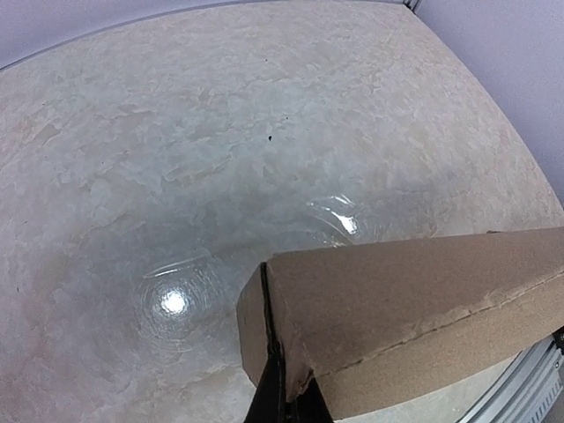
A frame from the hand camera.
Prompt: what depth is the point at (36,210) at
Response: Approx. 26.3 centimeters.

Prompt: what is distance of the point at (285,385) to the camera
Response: Approx. 7.4 centimeters.

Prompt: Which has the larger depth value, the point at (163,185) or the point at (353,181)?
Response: The point at (353,181).

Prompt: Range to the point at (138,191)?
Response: Approx. 29.7 centimeters.

